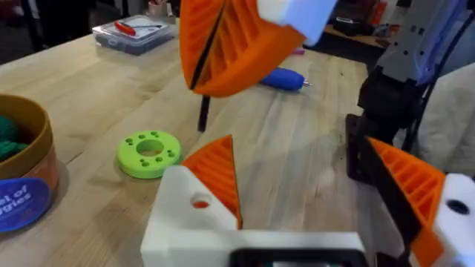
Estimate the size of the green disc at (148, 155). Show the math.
Physical size ≈ 8.4 cm
Edges: (117, 155), (180, 155)
Size in the image = 180 − 117 = 63 px
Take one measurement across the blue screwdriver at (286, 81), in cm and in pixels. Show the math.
Physical size ≈ 4.6 cm
Edges: (284, 90), (289, 70)
Size in the image = √((289 − 284)² + (90 − 70)²) = 21 px
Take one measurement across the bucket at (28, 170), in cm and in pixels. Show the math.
Physical size ≈ 13.5 cm
Edges: (28, 100), (28, 224)
Size in the image = 224 − 100 = 124 px
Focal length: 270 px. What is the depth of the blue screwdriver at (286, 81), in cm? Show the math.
Depth = focal length × physical size ÷ size in the image = 270 × 4.6 ÷ 21 = 59.1 cm
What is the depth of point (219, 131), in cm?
47.3
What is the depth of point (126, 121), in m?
0.459
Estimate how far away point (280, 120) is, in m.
0.530
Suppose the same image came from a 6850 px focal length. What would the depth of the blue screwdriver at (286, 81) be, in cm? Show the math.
Depth = focal length × physical size ÷ size in the image = 6850 × 4.6 ÷ 21 = 1500.5 cm
